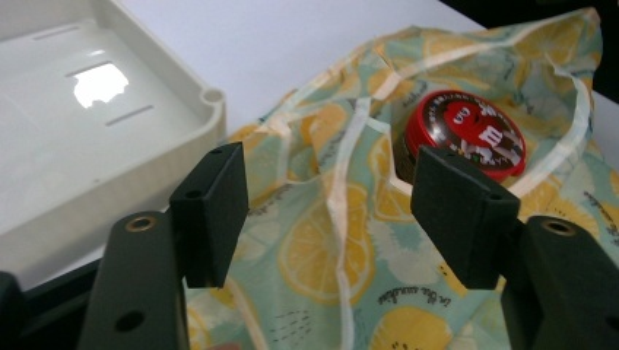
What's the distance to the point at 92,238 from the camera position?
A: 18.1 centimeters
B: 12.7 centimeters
A: 18.1 centimeters
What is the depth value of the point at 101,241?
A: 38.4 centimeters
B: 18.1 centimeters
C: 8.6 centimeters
B: 18.1 centimeters
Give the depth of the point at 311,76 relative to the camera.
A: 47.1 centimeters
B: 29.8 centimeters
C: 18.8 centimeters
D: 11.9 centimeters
B: 29.8 centimeters
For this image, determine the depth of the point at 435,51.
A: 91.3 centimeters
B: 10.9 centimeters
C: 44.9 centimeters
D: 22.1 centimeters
D: 22.1 centimeters
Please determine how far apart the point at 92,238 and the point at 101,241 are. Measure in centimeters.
0.5 centimeters.
